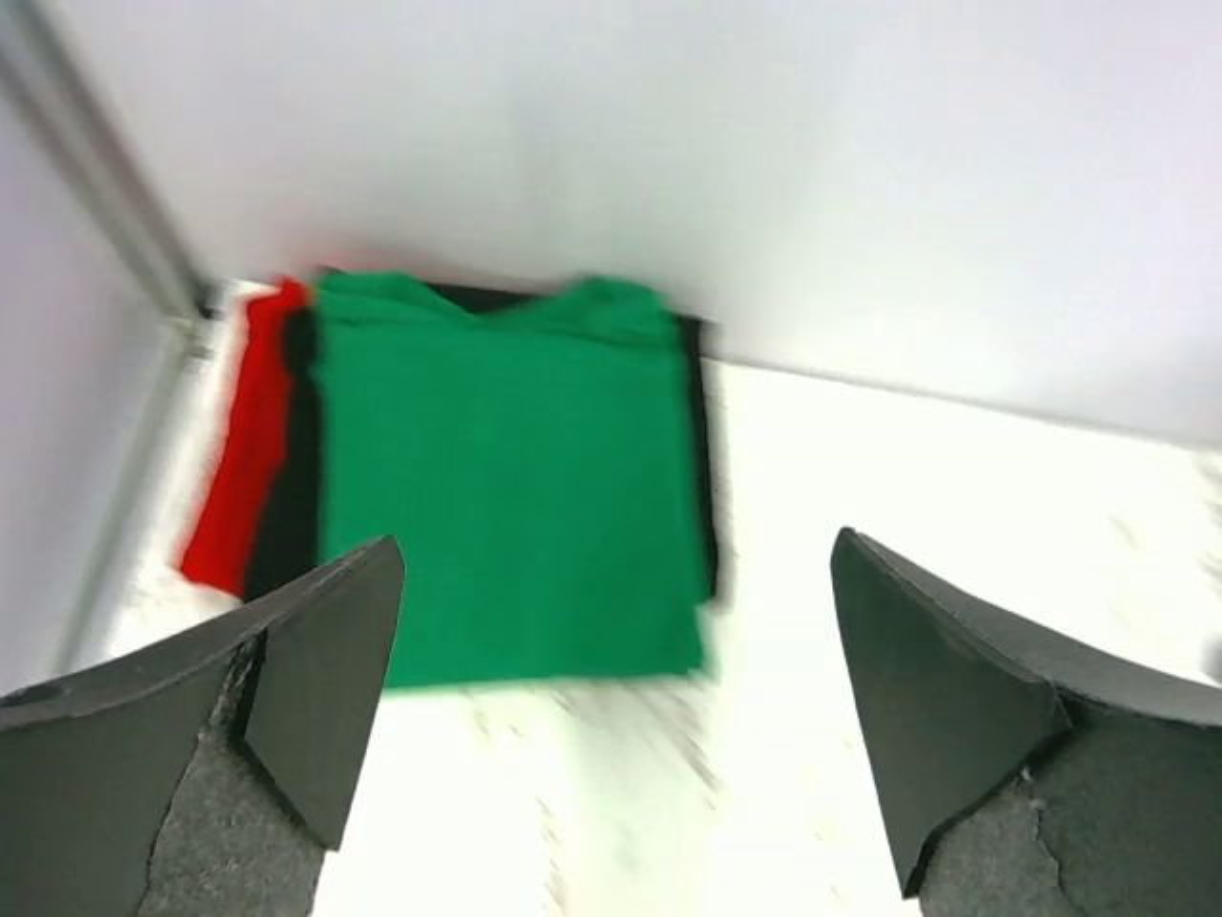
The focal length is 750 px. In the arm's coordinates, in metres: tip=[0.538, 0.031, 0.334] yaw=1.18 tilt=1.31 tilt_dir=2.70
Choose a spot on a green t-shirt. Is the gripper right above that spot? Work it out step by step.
Green t-shirt: pixel (516, 440)
Going straight down, the gripper lands at: (529, 717)
Offset right in the picture ≈ -0.018 m
Offset up in the picture ≈ 0.138 m
Picture right, in the arm's axes = (cos(yaw), sin(yaw)) = (cos(1.18), sin(1.18)) = (0.381, 0.925)
Picture up, in the arm's axes = (-sin(yaw), cos(yaw)) = (-0.925, 0.381)
Move = offset right × picture right + offset up × picture up = -0.018 × (0.381, 0.925) + 0.138 × (-0.925, 0.381) = (-0.135, 0.036) m
Goal = tip + move = (0.538, 0.031) + (-0.135, 0.036) = (0.403, 0.067) m
Distance to move = √((-0.135)² + 0.036²) = 0.140 m
Lined up (within 0.02 m)? 0.140 ≥ 0.02, so no
